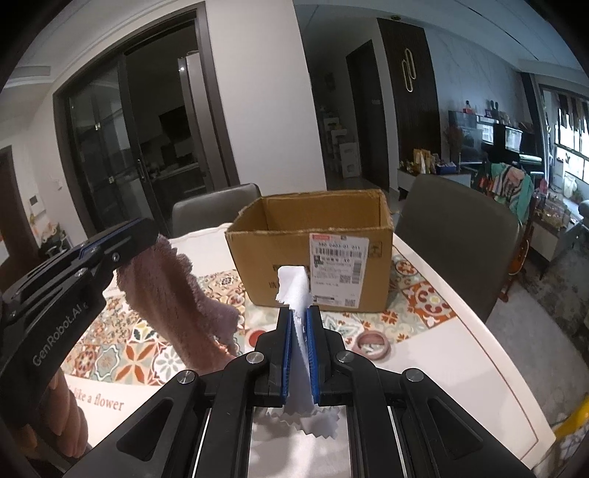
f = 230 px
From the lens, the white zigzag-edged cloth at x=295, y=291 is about 13.1 cm away.
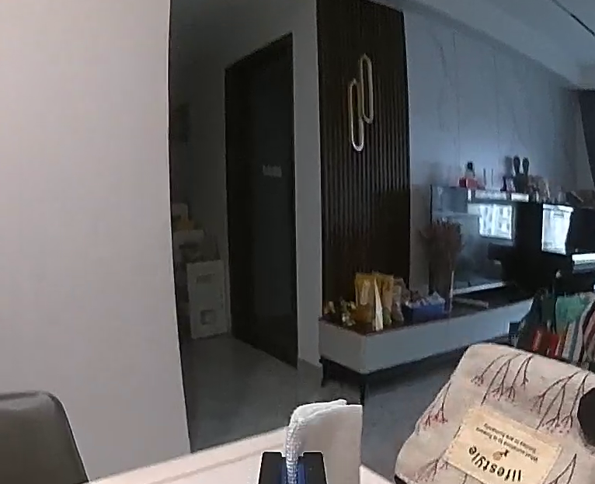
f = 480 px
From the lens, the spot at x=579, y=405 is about 15.0 cm away.
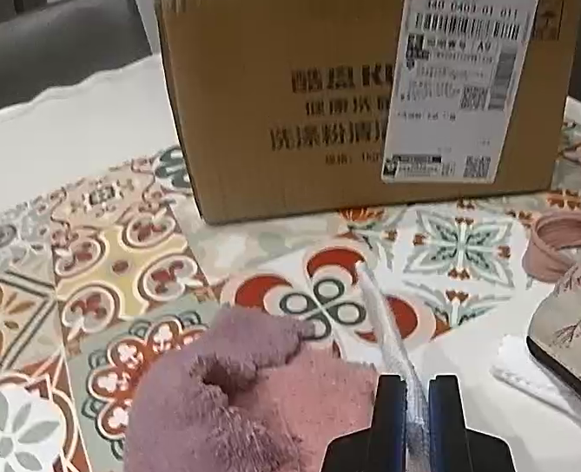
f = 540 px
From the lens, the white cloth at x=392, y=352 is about 23.1 cm away.
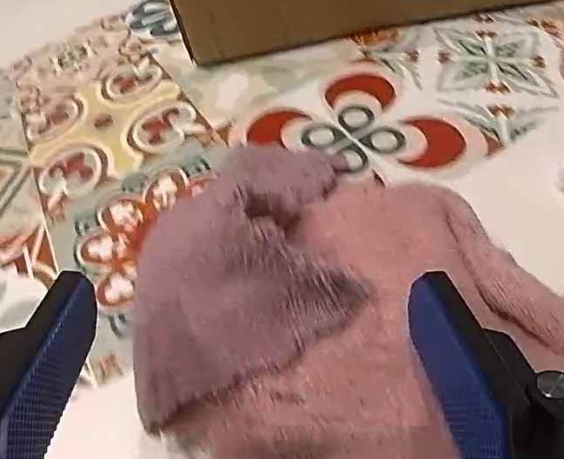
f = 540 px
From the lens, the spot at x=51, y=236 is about 22.5 cm away.
